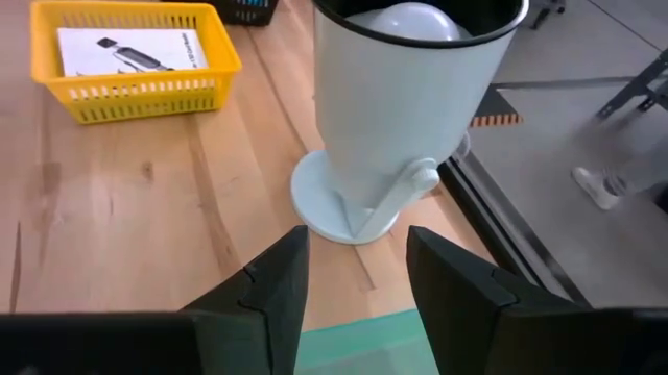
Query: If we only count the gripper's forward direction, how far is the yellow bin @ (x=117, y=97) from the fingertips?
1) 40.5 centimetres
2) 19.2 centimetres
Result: 2)
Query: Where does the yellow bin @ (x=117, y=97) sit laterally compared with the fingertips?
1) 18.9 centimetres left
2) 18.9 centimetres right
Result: 1)
